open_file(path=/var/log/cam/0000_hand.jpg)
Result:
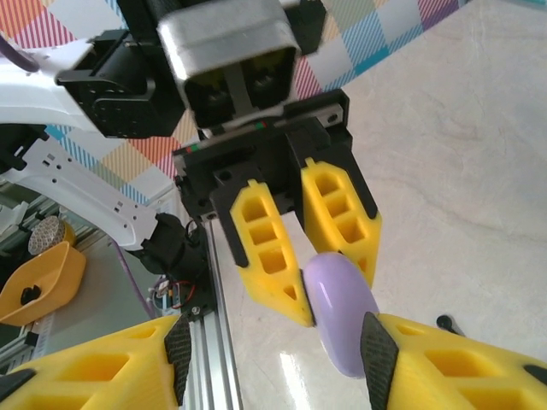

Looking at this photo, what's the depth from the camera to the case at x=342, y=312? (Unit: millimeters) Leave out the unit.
116
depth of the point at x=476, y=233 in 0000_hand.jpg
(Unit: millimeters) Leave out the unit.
415
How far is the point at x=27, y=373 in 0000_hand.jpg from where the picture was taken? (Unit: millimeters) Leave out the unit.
61
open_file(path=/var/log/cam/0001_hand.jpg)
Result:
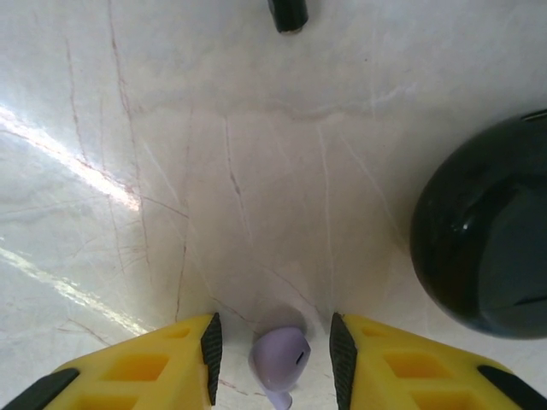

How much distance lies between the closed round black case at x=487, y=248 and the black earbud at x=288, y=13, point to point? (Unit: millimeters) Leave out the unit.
54
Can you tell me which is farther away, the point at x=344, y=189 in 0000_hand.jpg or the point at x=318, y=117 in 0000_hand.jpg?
point at x=318, y=117 in 0000_hand.jpg
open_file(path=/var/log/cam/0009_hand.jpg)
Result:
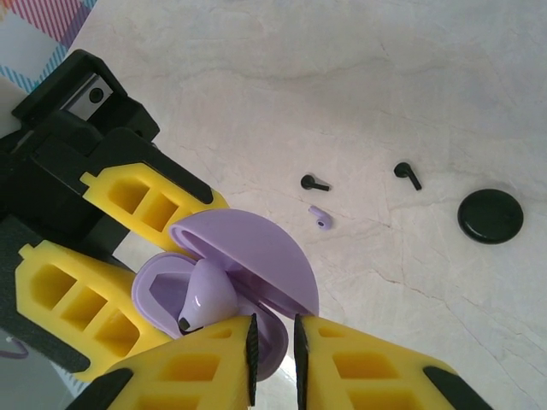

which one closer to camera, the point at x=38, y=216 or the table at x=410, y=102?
point at x=38, y=216
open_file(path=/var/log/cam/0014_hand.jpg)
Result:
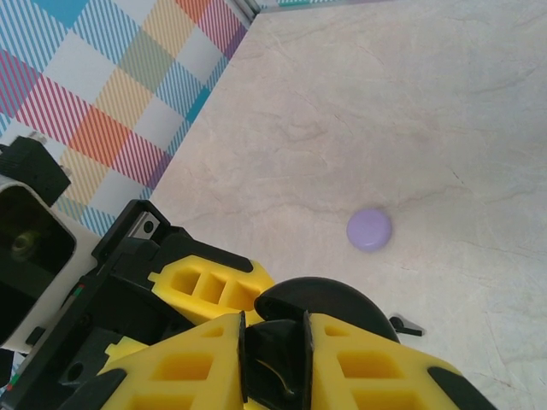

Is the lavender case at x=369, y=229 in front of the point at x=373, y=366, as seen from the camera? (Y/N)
N
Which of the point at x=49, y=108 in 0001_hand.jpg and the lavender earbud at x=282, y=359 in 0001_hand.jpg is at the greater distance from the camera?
lavender earbud at x=282, y=359 in 0001_hand.jpg
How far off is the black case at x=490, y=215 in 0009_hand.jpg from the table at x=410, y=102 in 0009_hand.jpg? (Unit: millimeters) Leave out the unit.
139
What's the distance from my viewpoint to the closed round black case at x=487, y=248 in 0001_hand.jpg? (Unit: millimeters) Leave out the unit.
61
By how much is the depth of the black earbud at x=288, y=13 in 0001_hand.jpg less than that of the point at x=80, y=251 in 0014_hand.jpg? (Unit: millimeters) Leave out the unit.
84
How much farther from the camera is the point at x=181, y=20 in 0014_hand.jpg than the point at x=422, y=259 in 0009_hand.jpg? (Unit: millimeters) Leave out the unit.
362
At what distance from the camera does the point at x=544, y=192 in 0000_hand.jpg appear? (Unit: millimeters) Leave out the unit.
402
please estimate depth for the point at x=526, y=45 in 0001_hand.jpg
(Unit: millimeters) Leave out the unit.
63
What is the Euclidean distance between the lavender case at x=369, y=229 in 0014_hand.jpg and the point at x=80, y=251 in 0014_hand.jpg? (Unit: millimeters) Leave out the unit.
302
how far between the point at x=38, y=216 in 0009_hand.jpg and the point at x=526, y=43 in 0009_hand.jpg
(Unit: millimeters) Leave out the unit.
416
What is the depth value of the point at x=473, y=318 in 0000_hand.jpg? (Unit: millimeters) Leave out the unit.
365
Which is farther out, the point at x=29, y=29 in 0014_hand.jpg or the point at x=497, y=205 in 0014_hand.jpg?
point at x=29, y=29 in 0014_hand.jpg
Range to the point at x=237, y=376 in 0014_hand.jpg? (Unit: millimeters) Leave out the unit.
67
